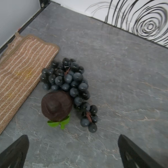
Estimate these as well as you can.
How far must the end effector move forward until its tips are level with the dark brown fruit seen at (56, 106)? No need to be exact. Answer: 7 centimetres
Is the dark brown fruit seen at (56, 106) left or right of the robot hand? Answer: left
